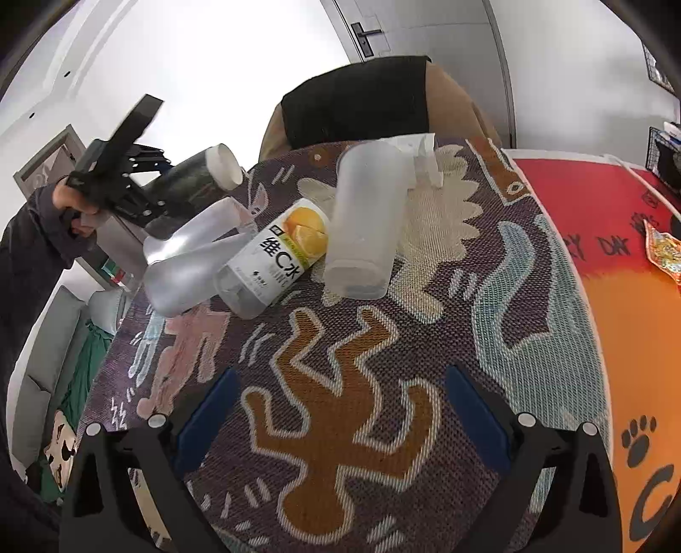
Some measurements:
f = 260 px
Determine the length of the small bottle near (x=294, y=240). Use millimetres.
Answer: 131 millimetres
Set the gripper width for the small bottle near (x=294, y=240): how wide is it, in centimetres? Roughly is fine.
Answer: 6 centimetres
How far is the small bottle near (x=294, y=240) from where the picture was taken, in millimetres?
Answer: 239 millimetres
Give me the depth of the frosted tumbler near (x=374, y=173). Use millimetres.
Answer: 237 millimetres
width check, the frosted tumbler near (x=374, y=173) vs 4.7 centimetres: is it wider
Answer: yes
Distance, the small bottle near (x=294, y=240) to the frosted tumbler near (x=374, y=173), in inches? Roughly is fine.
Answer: 4 inches
